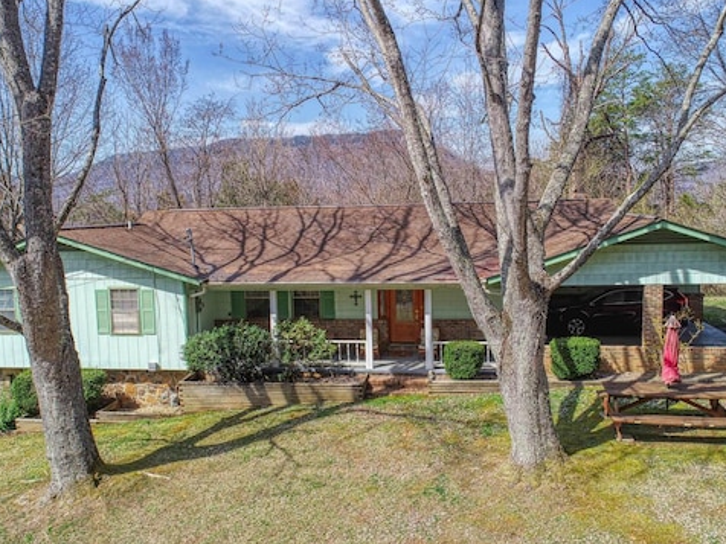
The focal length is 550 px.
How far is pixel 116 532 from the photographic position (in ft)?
22.5

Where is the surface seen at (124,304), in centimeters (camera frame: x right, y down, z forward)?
(-547, 73, 1271)

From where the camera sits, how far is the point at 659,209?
25.6m

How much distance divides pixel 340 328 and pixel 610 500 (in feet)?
28.4

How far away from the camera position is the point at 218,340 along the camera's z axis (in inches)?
467

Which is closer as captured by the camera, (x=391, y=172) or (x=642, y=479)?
(x=642, y=479)

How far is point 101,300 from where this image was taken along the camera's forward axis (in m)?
12.7

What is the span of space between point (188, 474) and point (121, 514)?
1181 millimetres

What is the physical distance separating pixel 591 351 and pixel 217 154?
2327cm

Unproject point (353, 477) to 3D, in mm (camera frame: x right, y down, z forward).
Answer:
(-139, 2882, 7797)

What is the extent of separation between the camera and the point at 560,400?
10427 mm

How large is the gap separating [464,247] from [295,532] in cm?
402

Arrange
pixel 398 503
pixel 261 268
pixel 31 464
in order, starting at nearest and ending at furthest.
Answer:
pixel 398 503, pixel 31 464, pixel 261 268

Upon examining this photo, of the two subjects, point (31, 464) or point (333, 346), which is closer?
point (31, 464)

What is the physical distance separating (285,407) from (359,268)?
3.61m

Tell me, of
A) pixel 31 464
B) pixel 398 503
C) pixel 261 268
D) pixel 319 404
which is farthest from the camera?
pixel 261 268

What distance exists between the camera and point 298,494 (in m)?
7.42

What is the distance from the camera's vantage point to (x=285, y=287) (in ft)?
42.2

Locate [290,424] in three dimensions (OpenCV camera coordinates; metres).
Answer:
(-1.32, 2.79, 10.17)

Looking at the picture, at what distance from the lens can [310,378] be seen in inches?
478

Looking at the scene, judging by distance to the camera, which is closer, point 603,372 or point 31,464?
point 31,464

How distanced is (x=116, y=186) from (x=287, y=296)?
17.8m

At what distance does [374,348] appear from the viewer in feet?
45.7
